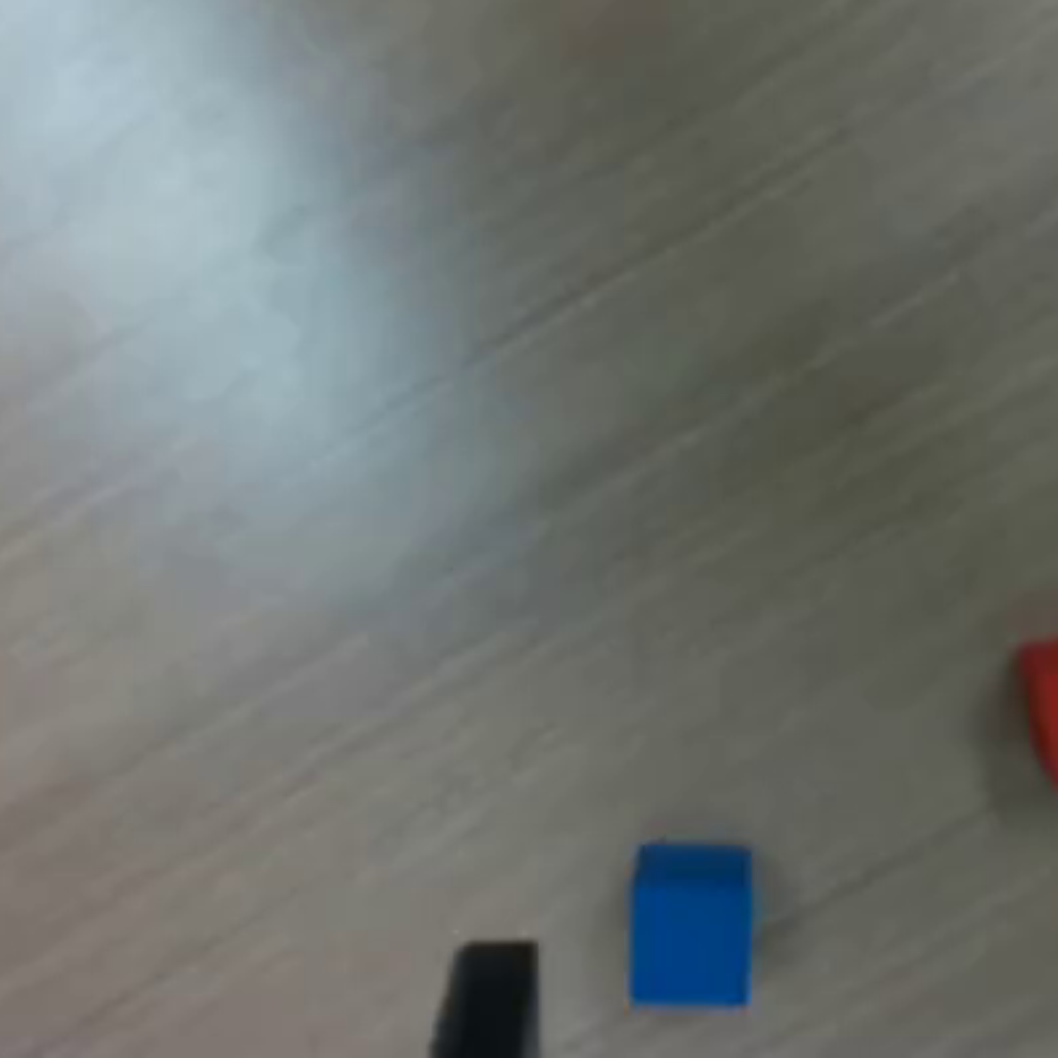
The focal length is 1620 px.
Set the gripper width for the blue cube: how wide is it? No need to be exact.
25 millimeters
